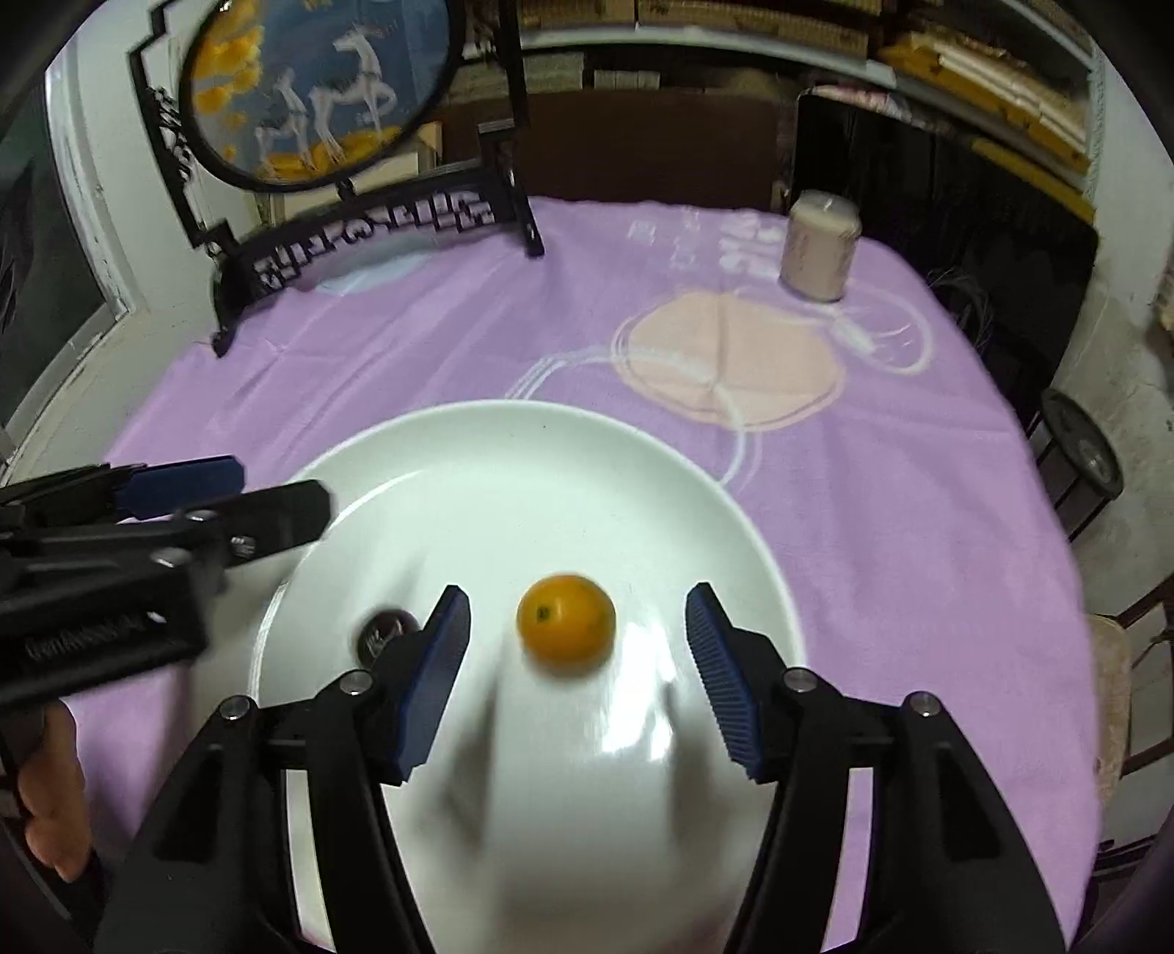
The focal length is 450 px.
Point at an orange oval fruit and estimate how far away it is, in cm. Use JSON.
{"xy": [564, 614], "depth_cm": 14.5}
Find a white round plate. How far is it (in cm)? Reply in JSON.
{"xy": [585, 813], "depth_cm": 13.0}
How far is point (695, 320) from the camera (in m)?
0.316
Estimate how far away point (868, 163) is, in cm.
175.9
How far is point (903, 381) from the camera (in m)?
0.262
